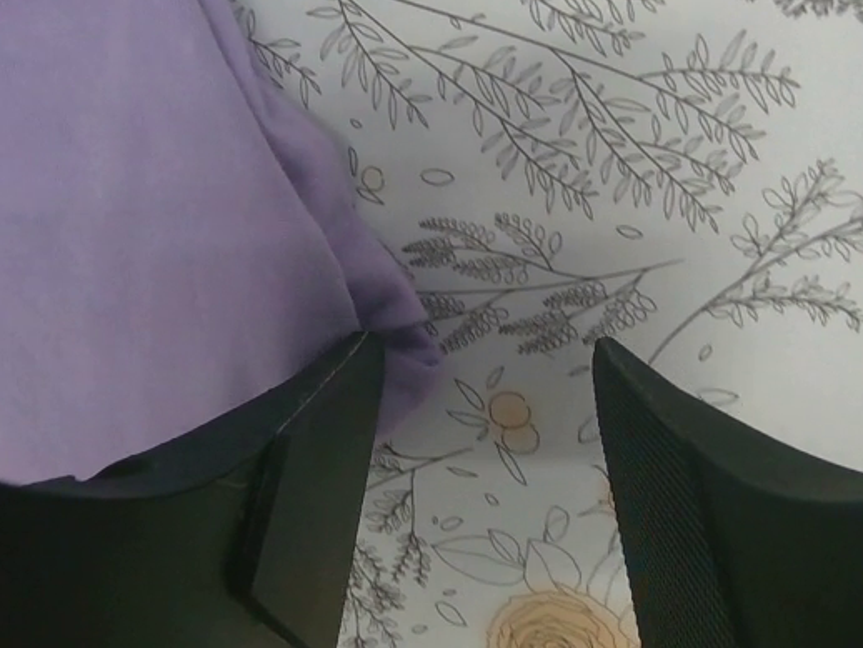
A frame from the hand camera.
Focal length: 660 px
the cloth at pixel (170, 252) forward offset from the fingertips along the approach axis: 24 millimetres
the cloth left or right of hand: Left
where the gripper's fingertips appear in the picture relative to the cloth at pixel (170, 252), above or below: Below
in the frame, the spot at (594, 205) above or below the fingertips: Above
